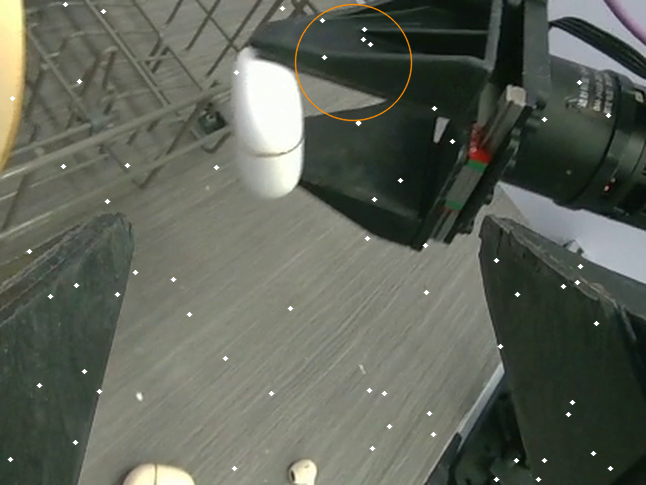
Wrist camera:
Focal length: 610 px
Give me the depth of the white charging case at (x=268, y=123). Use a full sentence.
The depth at the white charging case at (x=268, y=123) is 19.2 centimeters.
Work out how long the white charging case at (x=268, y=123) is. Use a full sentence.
The maximum extent of the white charging case at (x=268, y=123) is roughly 4.6 centimeters.
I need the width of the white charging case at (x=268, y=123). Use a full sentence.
A gripper closing on the white charging case at (x=268, y=123) needs an opening of about 2.3 centimeters.
